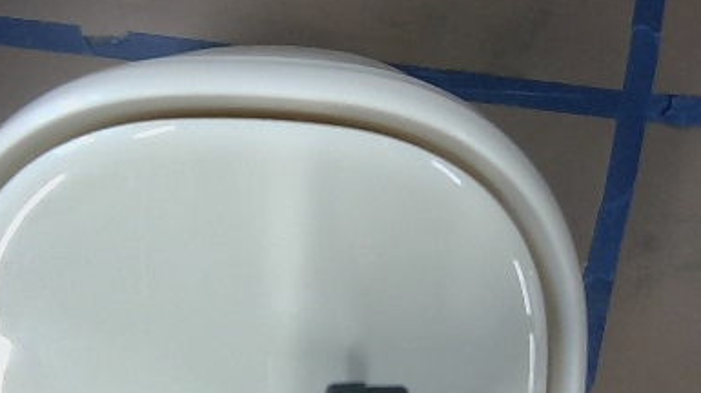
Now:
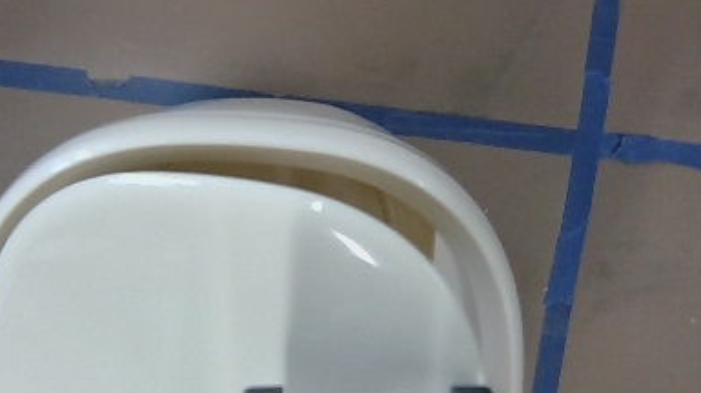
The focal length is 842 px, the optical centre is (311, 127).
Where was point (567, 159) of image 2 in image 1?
[611, 122]
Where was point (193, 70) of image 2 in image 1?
[198, 24]
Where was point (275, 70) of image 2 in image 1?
[288, 24]
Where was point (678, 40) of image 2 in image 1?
out of view
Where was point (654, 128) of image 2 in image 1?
out of view
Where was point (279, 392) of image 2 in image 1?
moved
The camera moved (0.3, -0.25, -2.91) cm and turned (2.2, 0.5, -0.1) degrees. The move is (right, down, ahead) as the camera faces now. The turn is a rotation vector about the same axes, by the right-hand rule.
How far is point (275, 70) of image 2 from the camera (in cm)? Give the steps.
Match in image 1: (288, 24)
Lens distortion: small
Without the rotation = (288, 24) rotated by (-2.2, -0.5, 0.1) degrees = (281, 57)
Shift in y = 57 - 70 = -13 px
Pixels from centre = 57 - 127 = -70 px
Depth = (focal length * move down - pixels from centre * move ahead) / shift = (842 * (-0.25) - (-70) * (-2.91)) / (-13) = (-210.5 - 203.7) / (-13) = -414.2 / (-13) = 31.9 cm
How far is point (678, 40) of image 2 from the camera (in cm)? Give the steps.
Match in image 1: out of view, so can't triangulate
Estimated depth: about 31.4 cm
